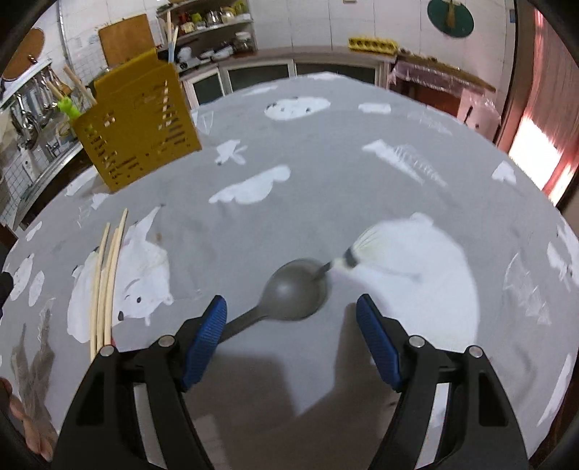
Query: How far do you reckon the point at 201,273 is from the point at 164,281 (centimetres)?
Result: The estimated distance from the point at 164,281 to the point at 201,273 is 3.3 cm.
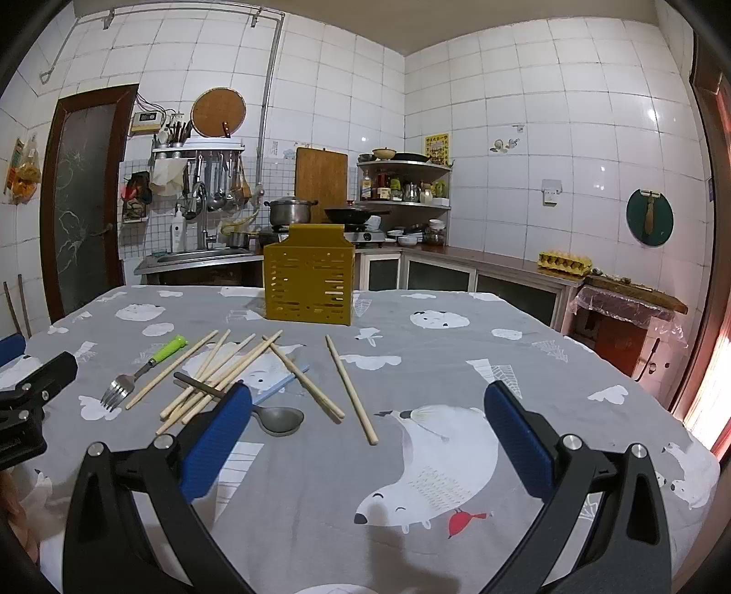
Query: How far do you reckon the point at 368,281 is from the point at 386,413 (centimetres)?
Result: The estimated distance from the point at 386,413 to the point at 368,281 is 146.5 cm.
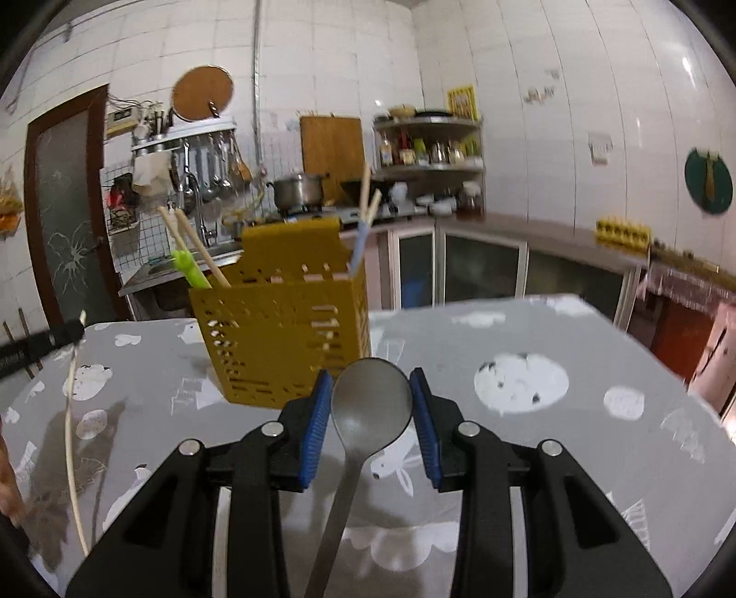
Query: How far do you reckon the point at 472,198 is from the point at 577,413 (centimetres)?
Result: The estimated distance from the point at 577,413 to the point at 472,198 is 179.3 cm.
